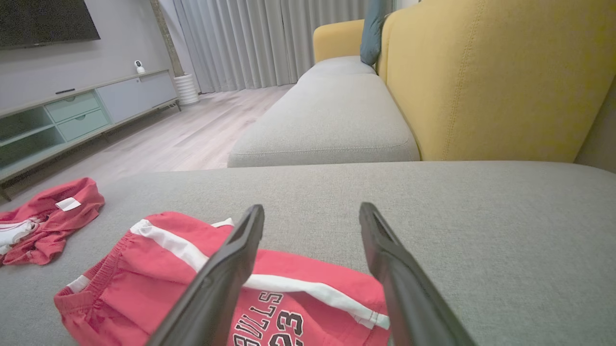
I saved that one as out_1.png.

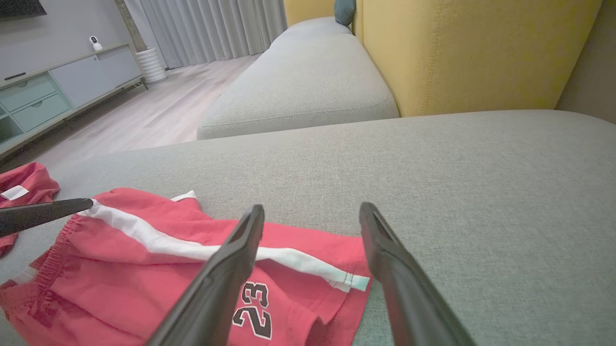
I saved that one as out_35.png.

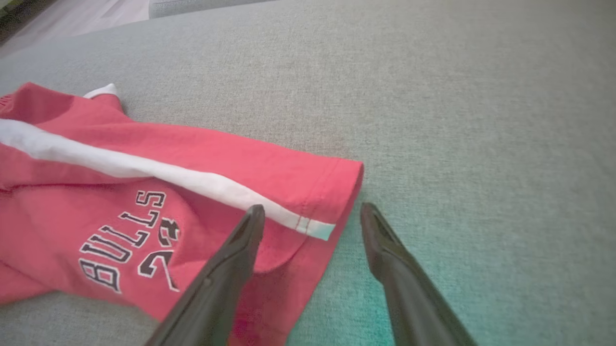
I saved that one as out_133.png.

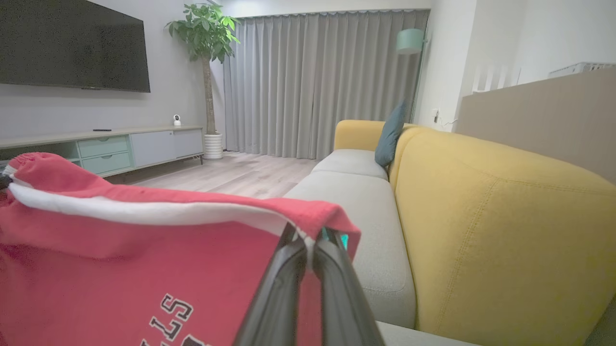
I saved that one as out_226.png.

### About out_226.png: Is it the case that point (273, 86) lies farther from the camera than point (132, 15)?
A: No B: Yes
B

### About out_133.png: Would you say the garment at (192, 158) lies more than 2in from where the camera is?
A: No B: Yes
B

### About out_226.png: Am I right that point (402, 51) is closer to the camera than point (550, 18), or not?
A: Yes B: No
B

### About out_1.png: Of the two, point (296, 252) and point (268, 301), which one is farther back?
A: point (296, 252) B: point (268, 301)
A

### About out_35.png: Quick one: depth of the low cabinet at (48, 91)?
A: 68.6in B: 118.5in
A

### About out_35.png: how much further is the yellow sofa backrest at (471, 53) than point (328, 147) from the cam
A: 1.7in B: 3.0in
B

